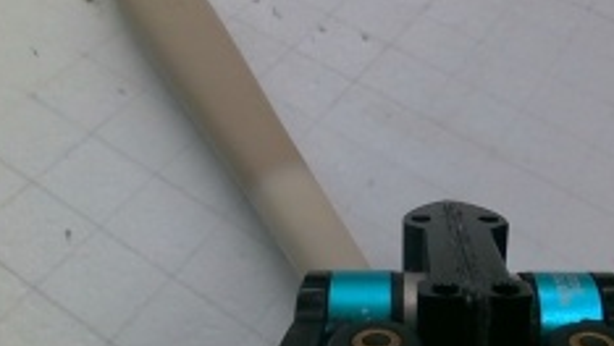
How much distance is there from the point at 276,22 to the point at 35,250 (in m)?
0.099

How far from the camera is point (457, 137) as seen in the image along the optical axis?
16.1 centimetres

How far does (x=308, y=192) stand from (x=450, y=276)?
61 mm

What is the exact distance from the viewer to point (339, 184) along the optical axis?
15.3cm

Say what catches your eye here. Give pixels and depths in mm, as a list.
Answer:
- slotted spoon (229, 121): 152 mm

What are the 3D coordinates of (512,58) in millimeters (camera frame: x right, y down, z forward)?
(67, -37, 180)

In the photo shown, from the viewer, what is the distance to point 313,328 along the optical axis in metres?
0.078

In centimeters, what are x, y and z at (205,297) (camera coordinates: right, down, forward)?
(-2.3, 2.9, 13.5)

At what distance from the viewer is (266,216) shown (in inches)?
5.37

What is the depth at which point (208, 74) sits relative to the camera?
6.42 inches

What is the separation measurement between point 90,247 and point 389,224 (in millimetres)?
73

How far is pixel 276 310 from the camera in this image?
13.2 cm

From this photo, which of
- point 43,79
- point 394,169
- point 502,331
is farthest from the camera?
point 43,79

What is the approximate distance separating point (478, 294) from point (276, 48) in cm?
12.9

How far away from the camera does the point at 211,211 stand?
150mm

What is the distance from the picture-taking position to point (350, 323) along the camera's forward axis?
71 mm

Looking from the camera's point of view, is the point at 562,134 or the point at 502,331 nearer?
the point at 502,331

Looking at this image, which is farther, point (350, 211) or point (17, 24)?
point (17, 24)
